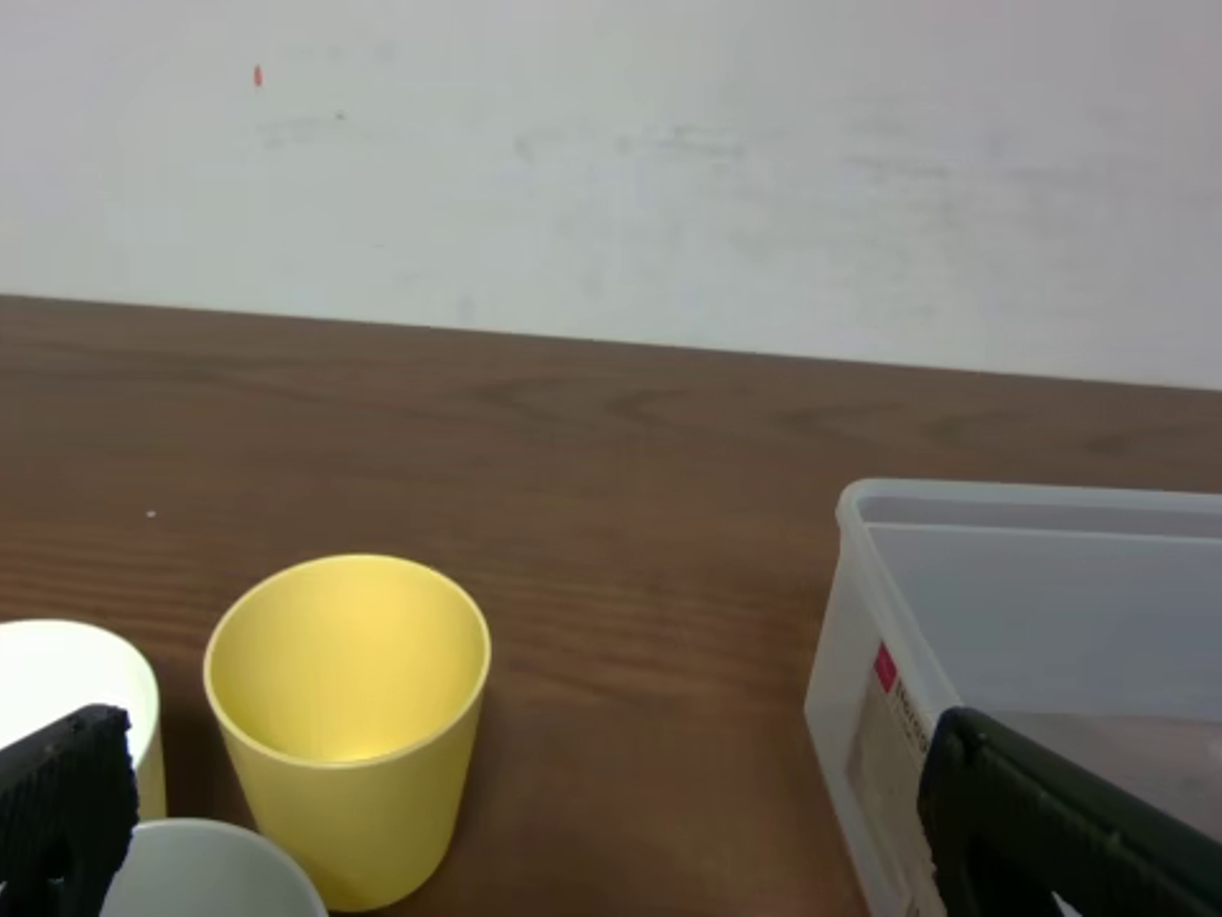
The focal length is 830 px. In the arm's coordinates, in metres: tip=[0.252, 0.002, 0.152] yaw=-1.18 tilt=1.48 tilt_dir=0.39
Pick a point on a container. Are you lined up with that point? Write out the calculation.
Container: at (1103, 612)
Spot straight below the gripper: below the picture
Offset right in the picture ≈ 0.225 m
Offset up in the picture ≈ 0.168 m
Picture right, in the arm's axes = (cos(yaw), sin(yaw)) = (cos(-1.18), sin(-1.18)) = (0.381, -0.925)
Picture up, in the arm's axes = (-sin(yaw), cos(yaw)) = (0.925, 0.381)
Move = offset right × picture right + offset up × picture up = 0.225 × (0.381, -0.925) + 0.168 × (0.925, 0.381) = (0.241, -0.144) m
New position = tip + move = (0.252, 0.002) + (0.241, -0.144) = (0.493, -0.142) m
Distance to move = √(0.241² + (-0.144)²) = 0.281 m
Lined up (within 0.02 m)? 0.281 ≥ 0.02, so no
